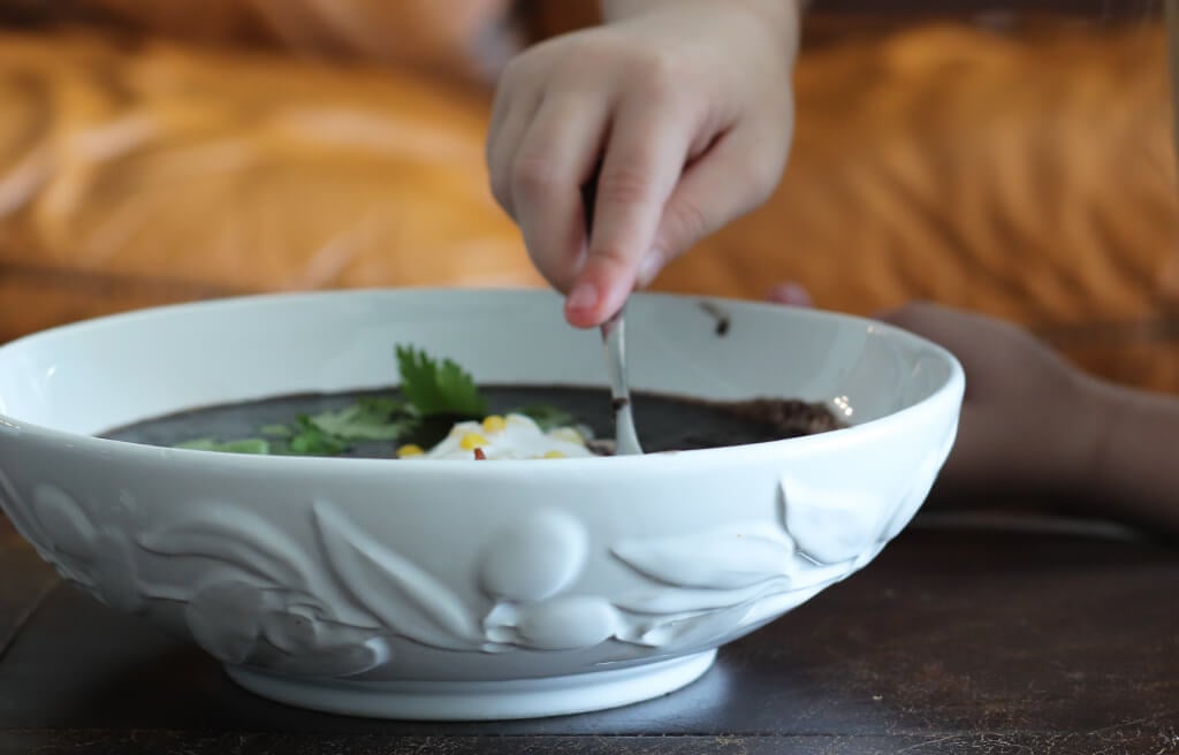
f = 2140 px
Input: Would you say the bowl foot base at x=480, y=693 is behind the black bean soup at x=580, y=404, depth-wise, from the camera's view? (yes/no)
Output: no
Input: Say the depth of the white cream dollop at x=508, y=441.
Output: 454 mm
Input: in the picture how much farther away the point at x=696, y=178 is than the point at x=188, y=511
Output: 126 mm
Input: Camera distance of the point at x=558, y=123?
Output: 465 mm
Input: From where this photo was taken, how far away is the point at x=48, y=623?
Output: 457 mm
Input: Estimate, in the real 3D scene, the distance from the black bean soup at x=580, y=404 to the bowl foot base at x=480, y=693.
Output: 126 mm
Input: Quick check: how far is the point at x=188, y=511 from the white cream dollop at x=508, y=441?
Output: 98 mm
